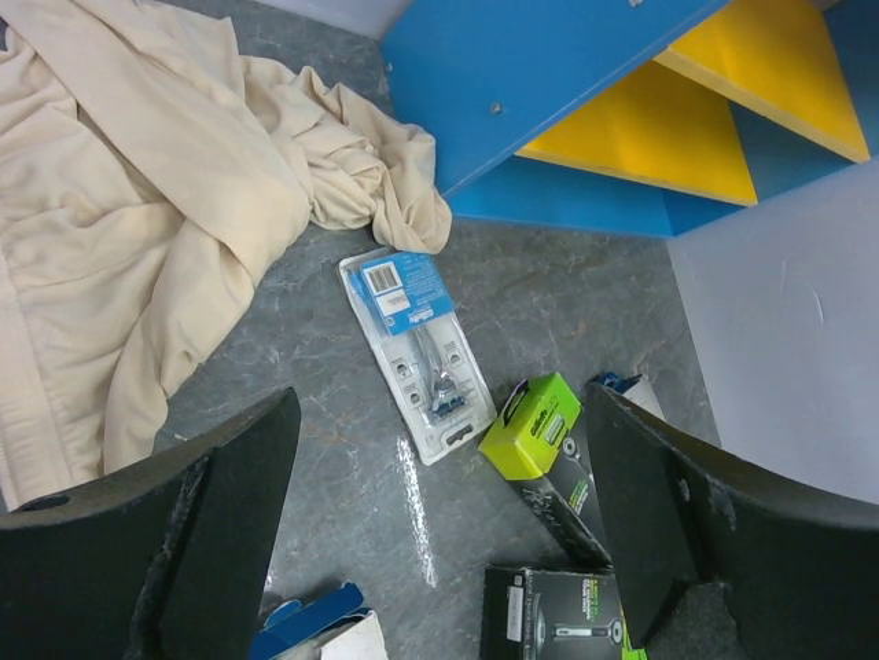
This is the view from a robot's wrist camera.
- Right or left — which way should the gripper go to back away from the beige cloth at column 169, row 158?
- right
- Horizontally in the image, which side of the white label at column 514, row 594 is the gripper on?
- left
- Will the fingertips stop short of the white label at column 514, row 594 if the gripper is pushed forward 5 cm? Reply YES or NO.
- NO
